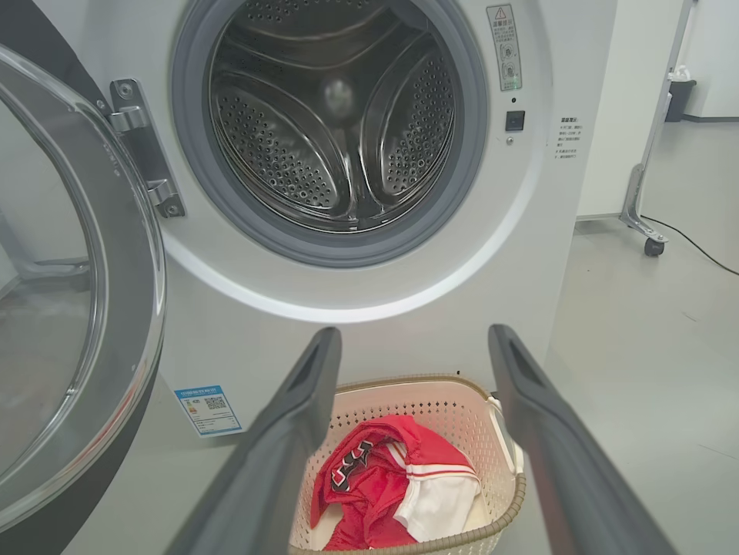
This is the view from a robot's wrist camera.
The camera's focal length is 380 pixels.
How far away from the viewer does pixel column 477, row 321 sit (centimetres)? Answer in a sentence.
The camera sees pixel column 477, row 321 at a depth of 57.5 centimetres.
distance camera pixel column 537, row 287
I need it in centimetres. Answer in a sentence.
Looking through the camera, pixel column 537, row 287 is about 54.1 centimetres away.
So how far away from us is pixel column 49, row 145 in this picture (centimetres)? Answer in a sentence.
From the viewpoint of this photo, pixel column 49, row 145 is 28.2 centimetres away.
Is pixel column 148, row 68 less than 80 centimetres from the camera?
yes
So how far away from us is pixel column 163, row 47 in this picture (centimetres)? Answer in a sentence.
The estimated depth of pixel column 163, row 47 from the camera is 38.9 centimetres.
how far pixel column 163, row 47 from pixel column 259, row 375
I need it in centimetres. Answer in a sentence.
Between pixel column 163, row 47 and pixel column 259, row 375, the distance is 41.7 centimetres.
